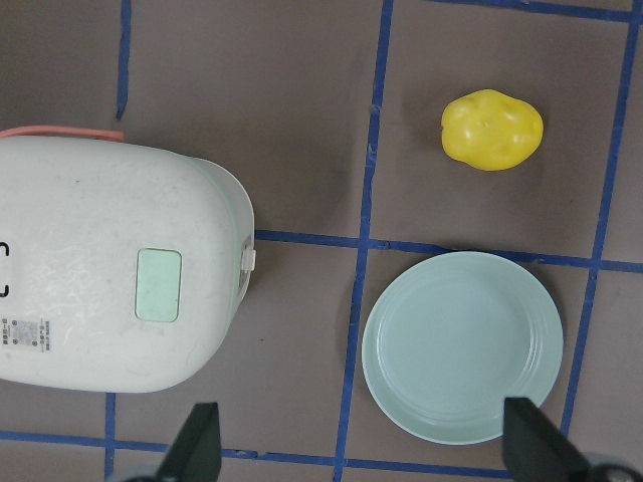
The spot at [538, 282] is 21 mm above the table.
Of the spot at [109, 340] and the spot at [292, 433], the spot at [109, 340] is higher.
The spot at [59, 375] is 183 mm above the table.
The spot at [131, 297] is 186 mm above the table.
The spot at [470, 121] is 45 mm above the table.
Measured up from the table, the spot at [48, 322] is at 187 mm.
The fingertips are 311 mm off the table.
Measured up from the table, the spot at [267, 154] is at 0 mm.
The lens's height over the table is 460 mm.
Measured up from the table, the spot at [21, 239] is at 188 mm.
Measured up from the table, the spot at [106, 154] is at 178 mm.
